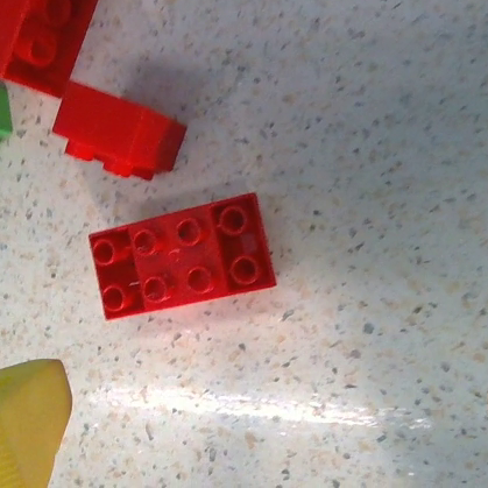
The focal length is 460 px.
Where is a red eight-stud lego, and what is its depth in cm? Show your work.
Location: (183, 256)
Opposite edges: (171, 213), (191, 303)
Apparent span = sqrt((191 - 171)^2 + (303 - 213)^2) = 92 px
Real span: about 3.1 cm
Distance = focal length * real span / apparent span = 460 * 3.1 / 92 = 15.5 cm
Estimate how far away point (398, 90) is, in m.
0.16
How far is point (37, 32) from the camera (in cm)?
16.4
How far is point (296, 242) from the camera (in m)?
0.16
